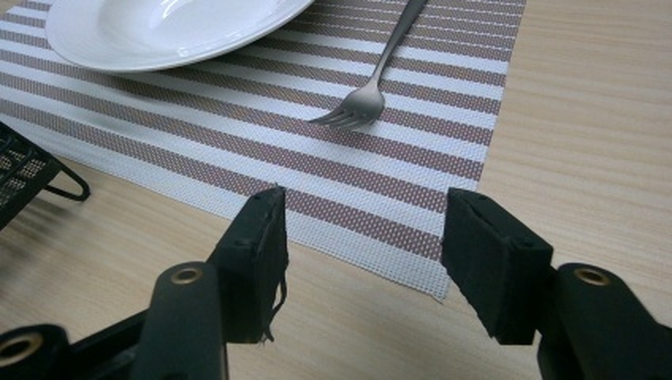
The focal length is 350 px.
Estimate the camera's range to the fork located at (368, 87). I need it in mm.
Approximately 205mm.
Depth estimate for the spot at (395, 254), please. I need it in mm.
Approximately 150mm.
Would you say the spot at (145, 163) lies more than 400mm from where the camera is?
No.
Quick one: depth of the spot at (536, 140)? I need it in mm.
Approximately 173mm.
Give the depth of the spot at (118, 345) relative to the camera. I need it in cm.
Approximately 6.2cm.
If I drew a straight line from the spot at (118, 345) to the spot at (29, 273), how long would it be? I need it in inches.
Approximately 6.1in.
